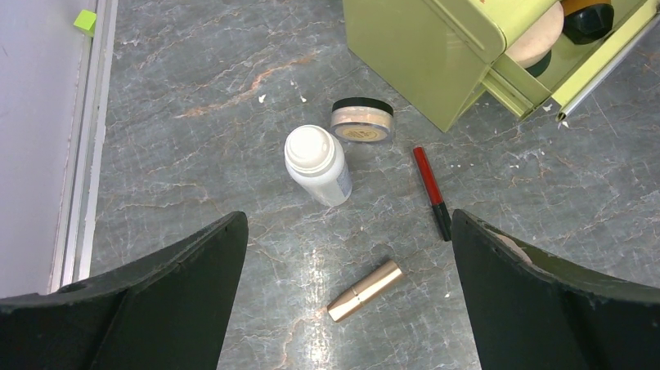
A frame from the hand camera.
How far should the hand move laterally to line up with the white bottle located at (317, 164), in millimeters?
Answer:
Left: 20 millimeters.
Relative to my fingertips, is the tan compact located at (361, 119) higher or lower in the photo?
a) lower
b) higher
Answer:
b) higher
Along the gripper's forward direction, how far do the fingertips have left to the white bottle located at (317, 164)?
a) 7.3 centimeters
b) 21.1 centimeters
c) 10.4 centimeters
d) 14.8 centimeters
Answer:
a) 7.3 centimeters
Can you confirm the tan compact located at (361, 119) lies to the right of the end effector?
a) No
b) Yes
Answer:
b) Yes
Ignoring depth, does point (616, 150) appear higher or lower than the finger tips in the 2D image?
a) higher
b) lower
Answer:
a) higher
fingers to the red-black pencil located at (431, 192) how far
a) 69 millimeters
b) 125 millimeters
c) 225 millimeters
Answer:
c) 225 millimeters
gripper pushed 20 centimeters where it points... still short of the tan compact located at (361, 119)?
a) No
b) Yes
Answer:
a) No
